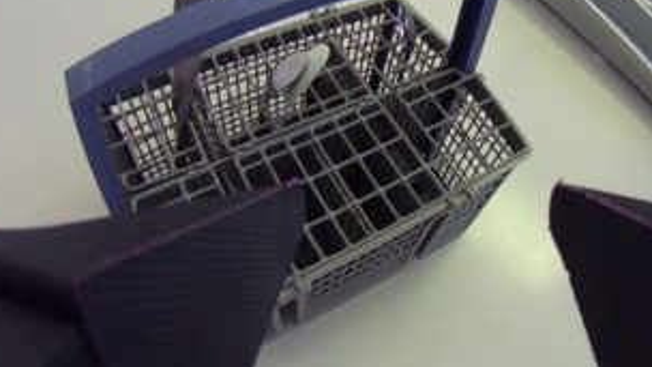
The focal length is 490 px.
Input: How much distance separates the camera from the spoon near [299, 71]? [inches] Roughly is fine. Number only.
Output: 9
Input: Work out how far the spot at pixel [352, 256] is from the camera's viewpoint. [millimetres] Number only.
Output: 227
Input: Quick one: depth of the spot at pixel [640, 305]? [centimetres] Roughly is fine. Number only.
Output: 6
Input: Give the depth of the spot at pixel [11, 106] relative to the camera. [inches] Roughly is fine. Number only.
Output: 15
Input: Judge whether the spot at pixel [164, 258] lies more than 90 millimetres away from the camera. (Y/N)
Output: N
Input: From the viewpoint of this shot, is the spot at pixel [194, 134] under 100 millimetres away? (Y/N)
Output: N
